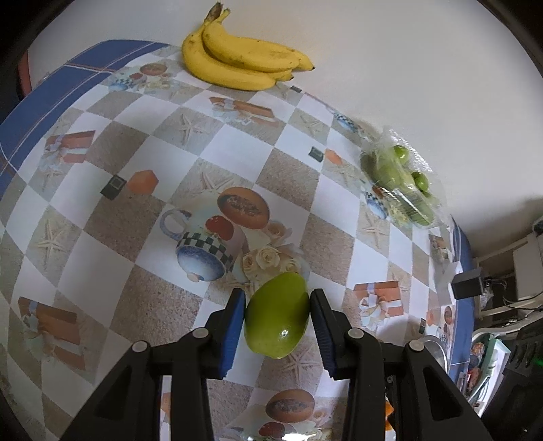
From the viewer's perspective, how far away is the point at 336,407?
16.2cm

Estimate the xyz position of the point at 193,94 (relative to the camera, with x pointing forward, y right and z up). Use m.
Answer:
(0.216, -0.110, 0.195)

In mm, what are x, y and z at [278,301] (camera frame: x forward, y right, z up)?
(105, 2, -33)

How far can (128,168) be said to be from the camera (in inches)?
6.26

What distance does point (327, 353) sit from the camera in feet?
0.24

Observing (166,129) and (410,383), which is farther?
(166,129)

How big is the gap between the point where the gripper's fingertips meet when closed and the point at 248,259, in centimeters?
5.8

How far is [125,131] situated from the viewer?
0.544ft

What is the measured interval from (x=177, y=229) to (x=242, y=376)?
13.7cm

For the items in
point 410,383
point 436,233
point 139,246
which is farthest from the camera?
point 436,233

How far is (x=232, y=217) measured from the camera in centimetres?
18.8

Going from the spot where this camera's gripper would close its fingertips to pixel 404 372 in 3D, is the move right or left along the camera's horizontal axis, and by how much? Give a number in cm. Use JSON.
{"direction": "right", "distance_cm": 4.8}

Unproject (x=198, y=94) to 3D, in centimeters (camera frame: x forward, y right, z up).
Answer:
(21.9, -10.4, 19.5)

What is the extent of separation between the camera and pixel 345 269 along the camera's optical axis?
21.8 centimetres

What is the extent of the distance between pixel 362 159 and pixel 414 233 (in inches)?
6.13

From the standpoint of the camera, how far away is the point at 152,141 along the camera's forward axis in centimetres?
17.6

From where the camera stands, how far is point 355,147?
0.31 m

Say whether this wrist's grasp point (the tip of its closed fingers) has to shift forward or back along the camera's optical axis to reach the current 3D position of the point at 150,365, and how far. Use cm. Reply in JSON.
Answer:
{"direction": "back", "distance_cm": 7.4}

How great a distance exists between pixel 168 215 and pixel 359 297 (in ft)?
0.70

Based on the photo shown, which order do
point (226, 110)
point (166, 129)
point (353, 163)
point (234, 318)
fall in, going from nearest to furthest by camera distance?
point (234, 318), point (166, 129), point (226, 110), point (353, 163)

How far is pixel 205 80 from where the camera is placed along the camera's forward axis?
9.05 inches

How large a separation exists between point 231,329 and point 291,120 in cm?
28.1

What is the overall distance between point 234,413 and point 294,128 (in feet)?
1.10

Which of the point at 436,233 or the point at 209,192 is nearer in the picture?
the point at 209,192

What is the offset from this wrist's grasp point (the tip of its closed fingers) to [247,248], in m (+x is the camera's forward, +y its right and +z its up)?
(0.054, -0.024, 0.026)

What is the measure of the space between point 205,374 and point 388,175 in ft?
1.03

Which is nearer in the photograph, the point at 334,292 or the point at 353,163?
the point at 334,292
